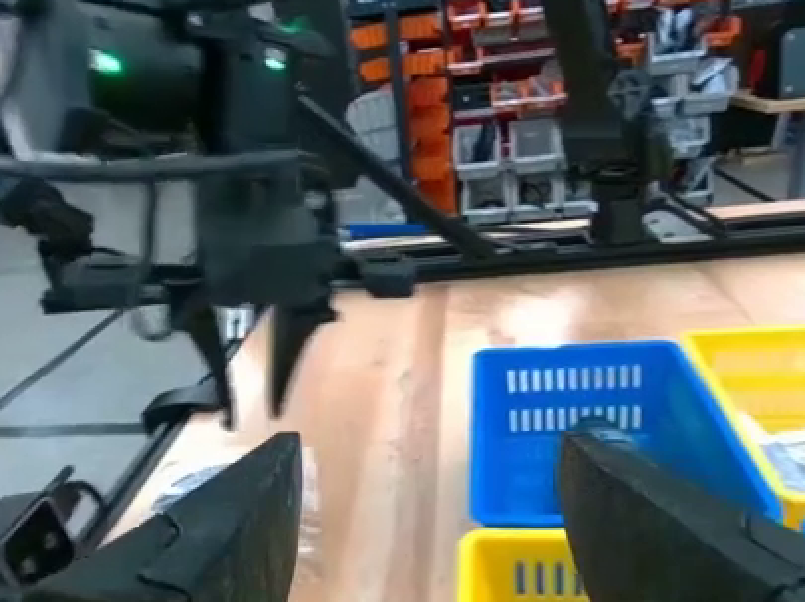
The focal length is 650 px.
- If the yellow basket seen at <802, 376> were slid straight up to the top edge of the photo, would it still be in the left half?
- No.
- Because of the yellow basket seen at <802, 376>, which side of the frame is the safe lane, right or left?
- Left.
